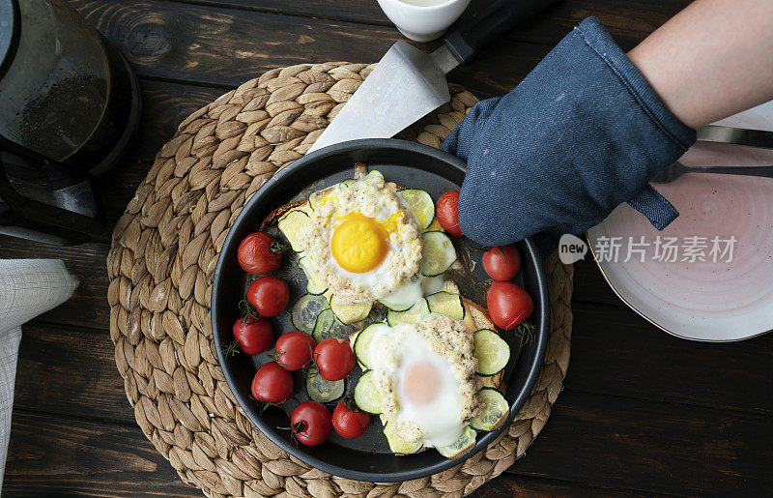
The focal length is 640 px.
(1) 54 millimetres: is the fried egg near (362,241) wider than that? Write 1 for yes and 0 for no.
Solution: 1
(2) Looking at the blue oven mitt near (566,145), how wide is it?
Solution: 143 millimetres
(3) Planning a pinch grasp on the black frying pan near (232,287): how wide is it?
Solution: 254 millimetres
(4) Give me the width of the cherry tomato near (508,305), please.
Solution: 32 millimetres
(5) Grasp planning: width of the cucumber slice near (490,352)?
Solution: 33 millimetres
